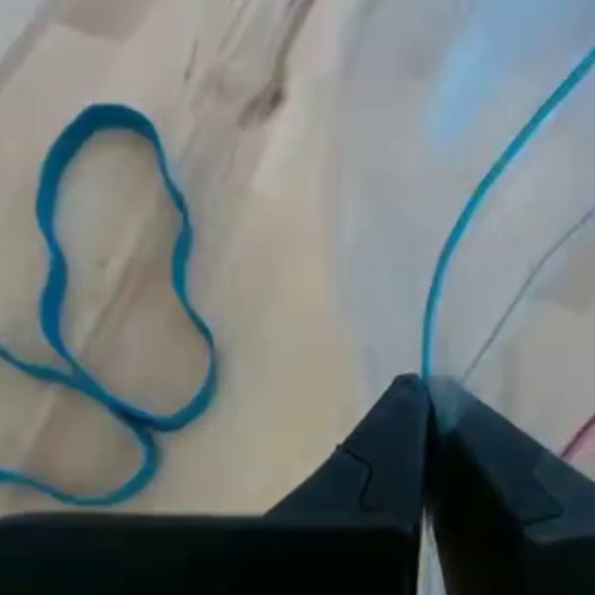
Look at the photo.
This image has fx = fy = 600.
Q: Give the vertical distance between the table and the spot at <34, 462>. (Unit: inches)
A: It's 0.0 in up.
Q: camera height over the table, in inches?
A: The camera is at 9.5 in.
